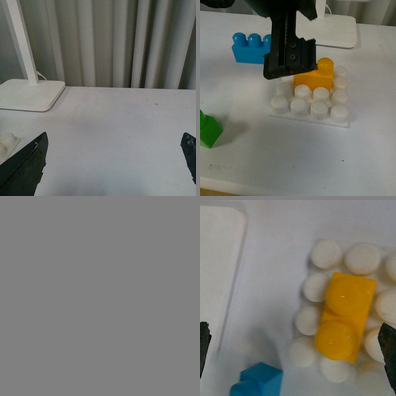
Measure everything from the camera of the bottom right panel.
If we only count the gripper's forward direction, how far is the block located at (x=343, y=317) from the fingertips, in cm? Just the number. 4.8
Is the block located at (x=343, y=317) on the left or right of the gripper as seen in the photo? right
